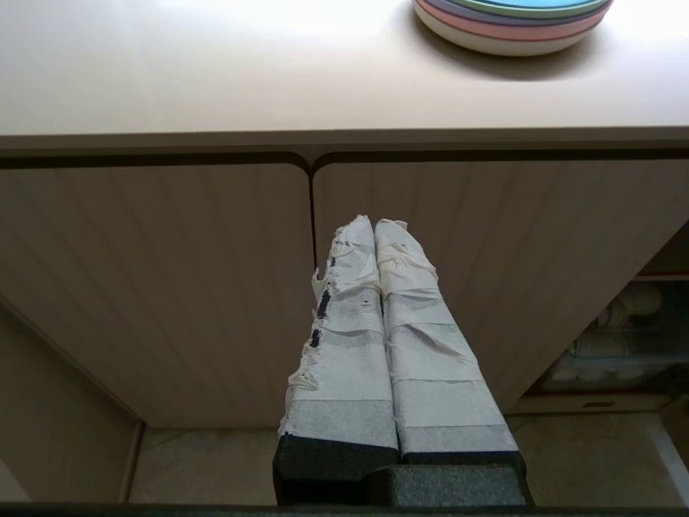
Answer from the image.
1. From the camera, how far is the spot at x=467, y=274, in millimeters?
Approximately 579 mm.
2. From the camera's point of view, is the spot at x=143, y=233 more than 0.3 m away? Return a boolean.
True
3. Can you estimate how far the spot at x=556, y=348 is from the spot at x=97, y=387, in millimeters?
Approximately 862 mm.
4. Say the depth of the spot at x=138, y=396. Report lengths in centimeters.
Approximately 91.0 cm.
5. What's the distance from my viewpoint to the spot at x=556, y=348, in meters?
Approximately 0.776 m.
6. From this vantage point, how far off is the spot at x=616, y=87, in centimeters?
Approximately 43.9 cm.
